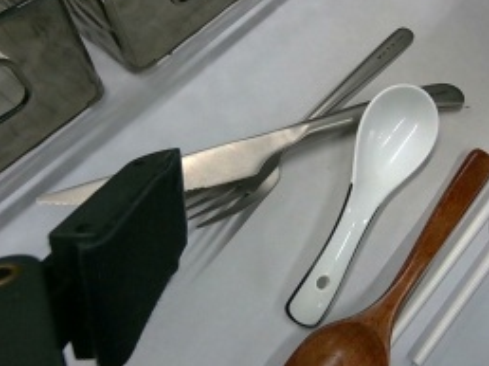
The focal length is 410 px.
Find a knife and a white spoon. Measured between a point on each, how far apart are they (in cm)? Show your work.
Knife: pixel (230, 162), depth ≈ 20.4 cm
White spoon: pixel (397, 133), depth ≈ 22.4 cm
Offset in the image plane ≈ 8.8 cm
Depth offset = 22.4 − 20.4 = 2.0 cm
Total distance = √(offset in the image plane² + depth offset²) = √(8.8² + 2.0²) = 9.0 cm
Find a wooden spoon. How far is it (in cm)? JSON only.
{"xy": [349, 344], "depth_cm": 17.3}
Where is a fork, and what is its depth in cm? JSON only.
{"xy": [217, 203], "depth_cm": 20.3}
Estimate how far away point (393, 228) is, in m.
0.21
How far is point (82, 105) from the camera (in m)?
0.22
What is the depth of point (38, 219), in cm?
19.5
